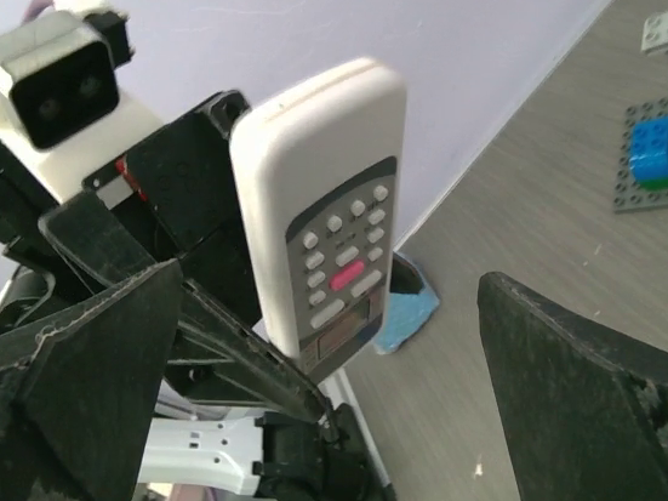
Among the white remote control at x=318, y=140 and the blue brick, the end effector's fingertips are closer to the white remote control.
